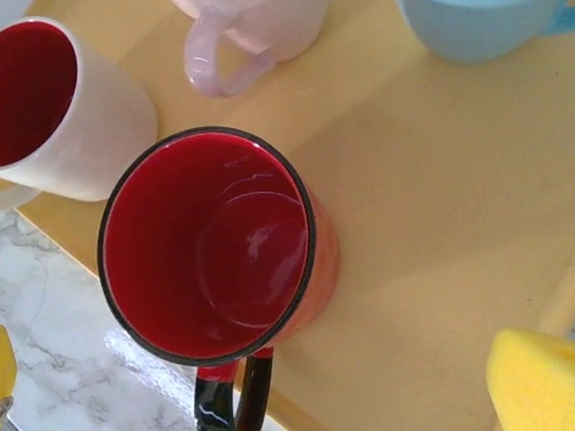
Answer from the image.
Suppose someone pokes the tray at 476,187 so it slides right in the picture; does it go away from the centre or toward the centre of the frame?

Away from the centre

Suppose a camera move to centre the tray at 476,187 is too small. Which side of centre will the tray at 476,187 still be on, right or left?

Right

